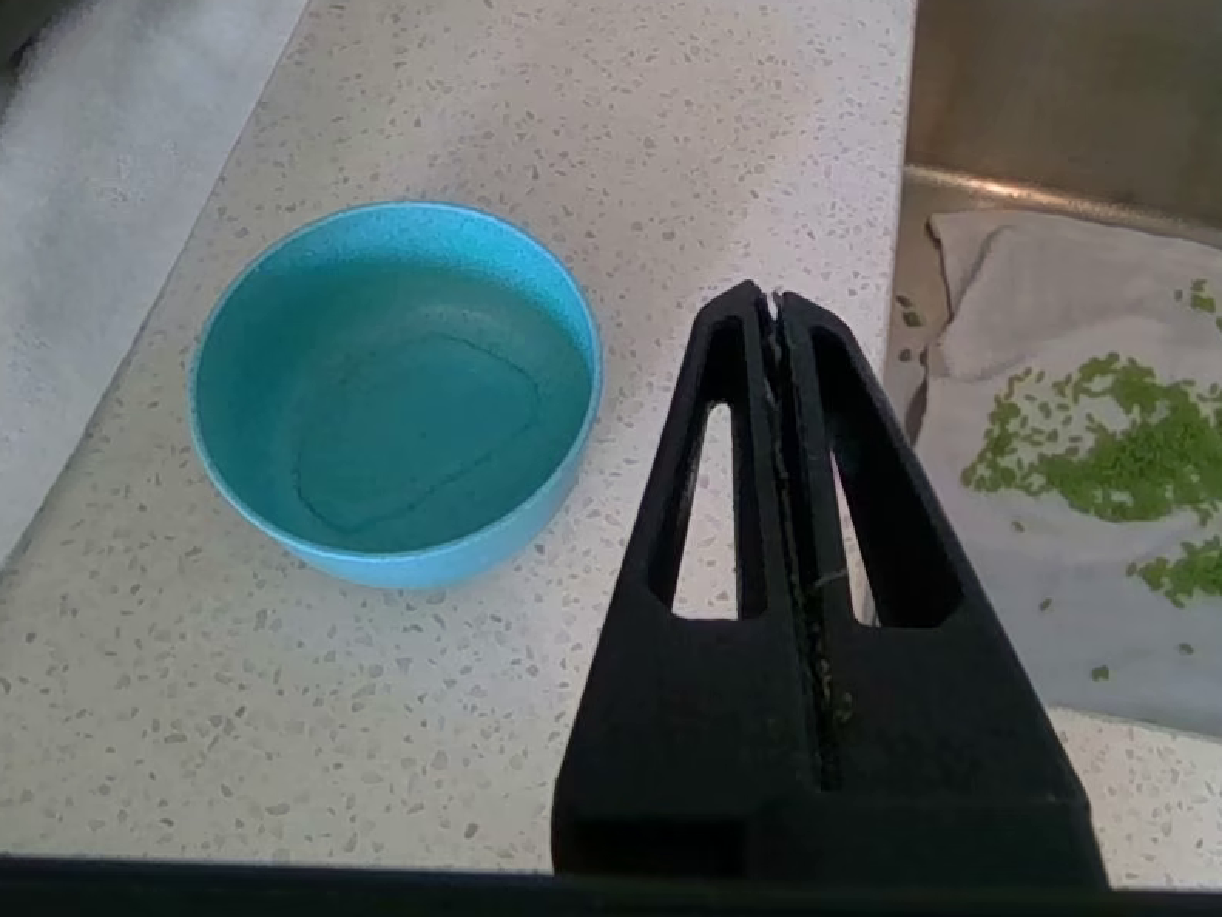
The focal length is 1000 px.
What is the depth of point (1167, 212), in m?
0.65
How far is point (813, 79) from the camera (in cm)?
40.7
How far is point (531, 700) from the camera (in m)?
0.29
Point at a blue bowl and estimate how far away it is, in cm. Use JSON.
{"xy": [394, 388], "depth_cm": 31.6}
